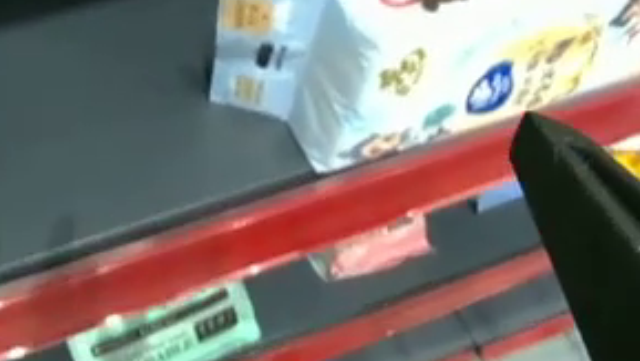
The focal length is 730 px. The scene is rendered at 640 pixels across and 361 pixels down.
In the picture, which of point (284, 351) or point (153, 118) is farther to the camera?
point (284, 351)

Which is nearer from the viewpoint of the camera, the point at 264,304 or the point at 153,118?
the point at 153,118

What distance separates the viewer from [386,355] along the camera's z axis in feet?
3.925

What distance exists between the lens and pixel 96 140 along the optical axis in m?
0.356

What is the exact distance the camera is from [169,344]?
689mm

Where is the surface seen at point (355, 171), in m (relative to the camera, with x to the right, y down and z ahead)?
(0.015, -0.004, 0.378)

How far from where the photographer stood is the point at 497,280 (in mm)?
872

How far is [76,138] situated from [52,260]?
66mm

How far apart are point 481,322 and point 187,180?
0.987 m

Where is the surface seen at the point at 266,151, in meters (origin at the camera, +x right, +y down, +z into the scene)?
(-0.028, -0.014, 0.370)

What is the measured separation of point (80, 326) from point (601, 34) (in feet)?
0.918

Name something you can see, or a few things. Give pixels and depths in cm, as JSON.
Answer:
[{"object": "small green-printed price tag", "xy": [164, 344], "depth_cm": 68.7}]

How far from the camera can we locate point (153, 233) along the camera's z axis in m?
0.340

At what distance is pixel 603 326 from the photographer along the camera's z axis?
0.367 ft

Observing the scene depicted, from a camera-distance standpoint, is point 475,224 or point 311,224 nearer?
point 311,224

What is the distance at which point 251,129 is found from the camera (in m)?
0.374

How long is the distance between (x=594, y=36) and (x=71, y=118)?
25.3 cm

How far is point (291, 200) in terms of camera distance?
363 mm
